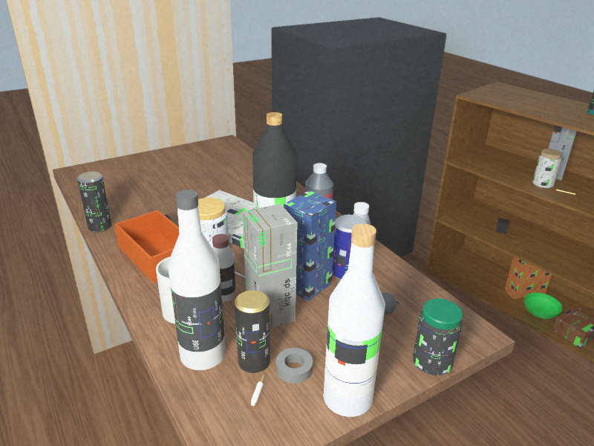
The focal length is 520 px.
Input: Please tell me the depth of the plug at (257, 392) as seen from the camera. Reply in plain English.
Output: The camera is separated from the plug at (257, 392) by 0.795 m.
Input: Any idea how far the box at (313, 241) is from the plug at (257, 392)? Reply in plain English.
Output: The distance from the box at (313, 241) to the plug at (257, 392) is 0.281 m.
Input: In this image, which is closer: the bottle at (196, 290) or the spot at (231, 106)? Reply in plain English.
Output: The bottle at (196, 290) and the spot at (231, 106) differ in depth, and the closer of them is the bottle at (196, 290).
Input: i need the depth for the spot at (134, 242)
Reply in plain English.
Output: The depth at the spot at (134, 242) is 1.058 m.
